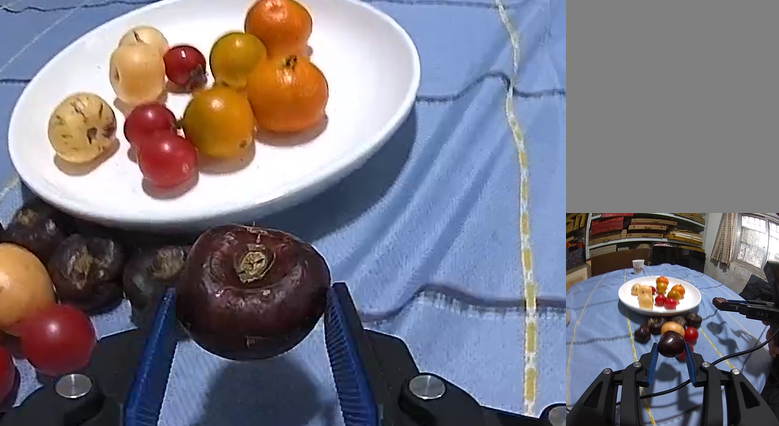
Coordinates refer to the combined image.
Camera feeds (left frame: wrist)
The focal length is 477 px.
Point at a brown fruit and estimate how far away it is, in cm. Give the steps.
Position in the image: (254, 292)
Edges: (239, 360), (265, 229)
Apparent span = √((265 − 239)² + (360 − 229)²) = 134 px
True span ≈ 3.7 cm
Depth = focal length × true span ÷ apparent span = 477 × 3.7 ÷ 134 = 13.2 cm
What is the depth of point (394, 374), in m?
0.084
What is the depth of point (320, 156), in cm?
25.1
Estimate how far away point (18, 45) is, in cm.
47.6
